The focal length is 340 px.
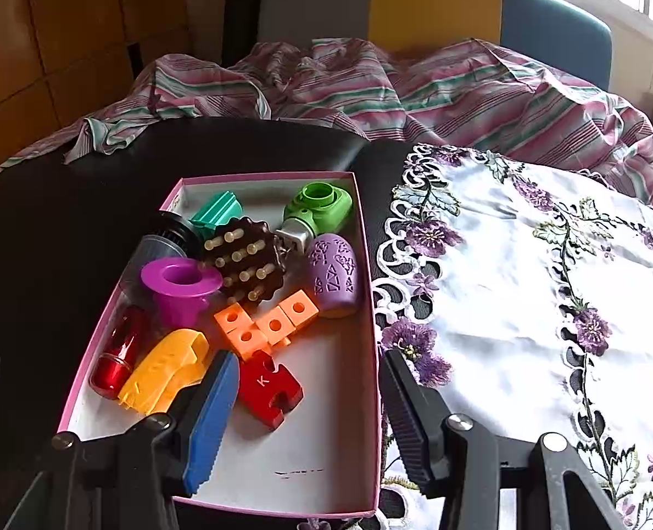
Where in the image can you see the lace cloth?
(590, 295)

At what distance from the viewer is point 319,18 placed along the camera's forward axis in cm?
82.2

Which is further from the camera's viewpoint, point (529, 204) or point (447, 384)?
point (529, 204)

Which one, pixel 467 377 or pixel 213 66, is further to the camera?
pixel 213 66

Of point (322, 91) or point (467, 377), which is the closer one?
point (467, 377)

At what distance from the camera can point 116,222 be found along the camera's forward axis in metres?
0.344

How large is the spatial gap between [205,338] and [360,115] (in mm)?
533

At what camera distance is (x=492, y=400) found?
19.7cm

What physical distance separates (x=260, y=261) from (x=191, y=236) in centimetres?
6.9

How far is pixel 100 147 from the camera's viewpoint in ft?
1.626

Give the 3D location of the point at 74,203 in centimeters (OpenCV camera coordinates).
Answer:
(-36.5, -9.1, 38.5)

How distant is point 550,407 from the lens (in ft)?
0.627

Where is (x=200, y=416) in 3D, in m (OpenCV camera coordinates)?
(-0.033, 0.041, 0.079)

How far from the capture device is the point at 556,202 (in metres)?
0.377

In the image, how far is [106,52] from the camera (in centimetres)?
82.8

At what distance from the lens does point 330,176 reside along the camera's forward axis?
0.335m

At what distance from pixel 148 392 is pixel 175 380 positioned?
19mm

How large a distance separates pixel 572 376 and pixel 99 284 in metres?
0.430
